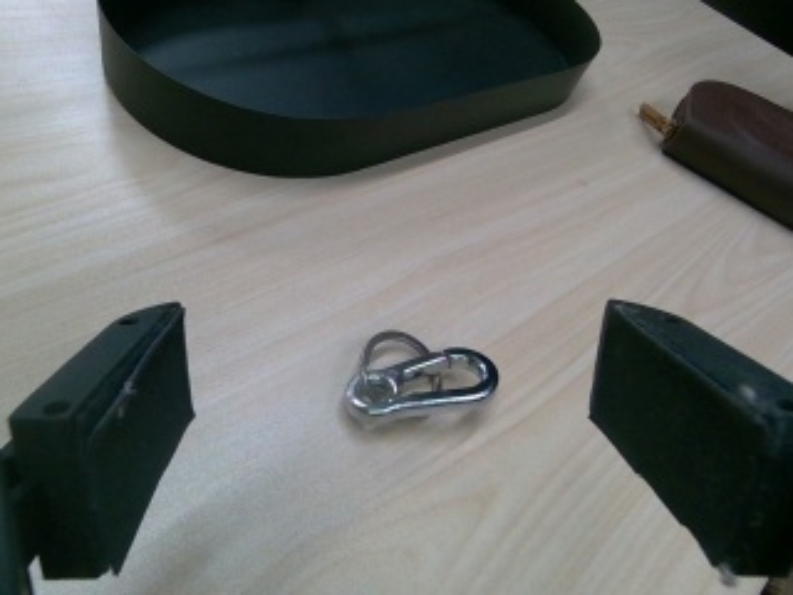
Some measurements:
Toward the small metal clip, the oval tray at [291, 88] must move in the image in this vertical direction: down.
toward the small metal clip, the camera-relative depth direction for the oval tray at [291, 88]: closer
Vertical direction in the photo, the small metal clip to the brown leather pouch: up.
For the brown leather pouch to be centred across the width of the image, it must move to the left.
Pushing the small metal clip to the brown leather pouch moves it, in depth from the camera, farther
